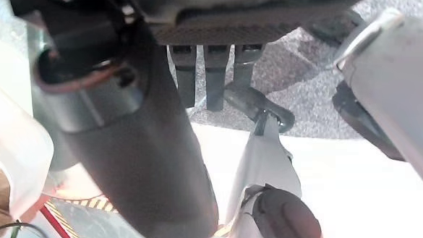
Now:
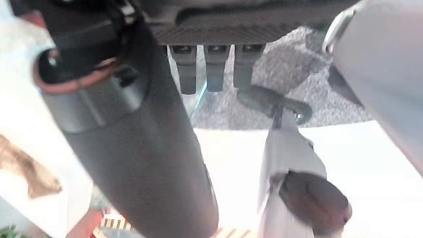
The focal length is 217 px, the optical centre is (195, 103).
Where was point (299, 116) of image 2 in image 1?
[282, 124]
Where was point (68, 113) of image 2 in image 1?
on the gripper
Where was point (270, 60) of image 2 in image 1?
[264, 61]
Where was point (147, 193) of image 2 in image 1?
moved
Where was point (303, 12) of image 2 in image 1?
on the gripper
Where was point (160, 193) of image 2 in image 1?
moved
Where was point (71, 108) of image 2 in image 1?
on the gripper
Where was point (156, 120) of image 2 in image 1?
on the gripper
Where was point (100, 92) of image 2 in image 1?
on the gripper
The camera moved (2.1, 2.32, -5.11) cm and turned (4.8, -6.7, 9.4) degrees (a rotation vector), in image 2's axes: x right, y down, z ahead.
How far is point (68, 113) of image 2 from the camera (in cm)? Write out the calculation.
Same point in image 1: it moves with the camera, so can't triangulate
Depth ≈ 7.1 cm
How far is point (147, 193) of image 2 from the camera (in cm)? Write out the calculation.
Same point in image 1: it moved, so can't triangulate
Depth ≈ 8.9 cm
